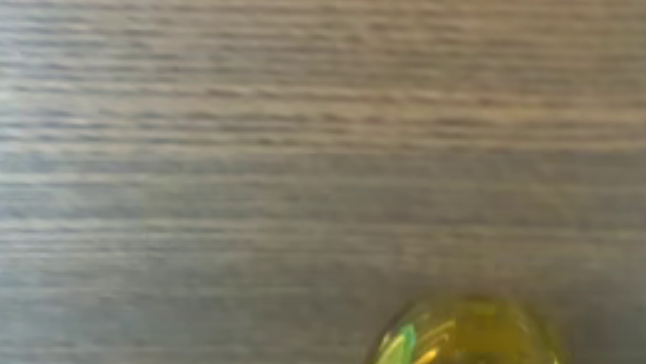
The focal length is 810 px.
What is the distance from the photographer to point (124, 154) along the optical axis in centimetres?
20.7

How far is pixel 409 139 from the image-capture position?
20.0 centimetres

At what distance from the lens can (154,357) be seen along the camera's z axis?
8.09 inches

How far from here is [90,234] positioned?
0.208 meters

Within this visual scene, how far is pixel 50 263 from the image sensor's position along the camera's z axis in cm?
20.8

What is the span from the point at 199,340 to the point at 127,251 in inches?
1.07

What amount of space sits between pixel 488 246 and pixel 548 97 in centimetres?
4.0

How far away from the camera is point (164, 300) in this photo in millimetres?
205

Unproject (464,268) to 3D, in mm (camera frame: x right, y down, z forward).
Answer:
(35, 21, 198)

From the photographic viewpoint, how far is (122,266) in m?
0.207

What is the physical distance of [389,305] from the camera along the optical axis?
0.654ft

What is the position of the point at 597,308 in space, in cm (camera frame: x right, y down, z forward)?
(6.9, 3.1, 19.4)

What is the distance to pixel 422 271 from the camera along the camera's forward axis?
19.9 centimetres

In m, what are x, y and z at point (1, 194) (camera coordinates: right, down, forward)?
(-0.074, 0.004, 0.210)

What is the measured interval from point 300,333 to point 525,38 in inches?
3.60
